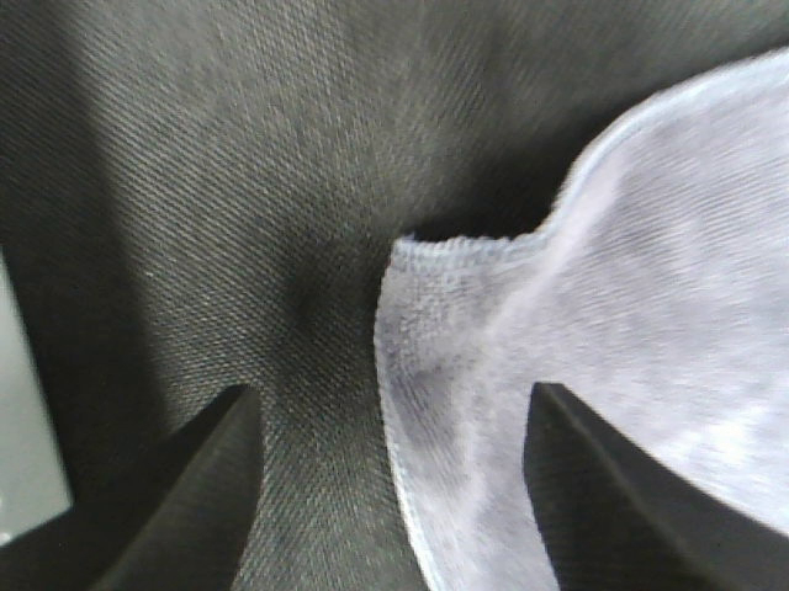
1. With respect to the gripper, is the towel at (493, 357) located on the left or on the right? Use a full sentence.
In the photo, the towel at (493, 357) is found to the right of the gripper.
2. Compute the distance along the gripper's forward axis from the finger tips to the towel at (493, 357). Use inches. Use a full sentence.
Depth-wise, along the approach, the towel at (493, 357) lies in front of the fingers by 1.3 in.
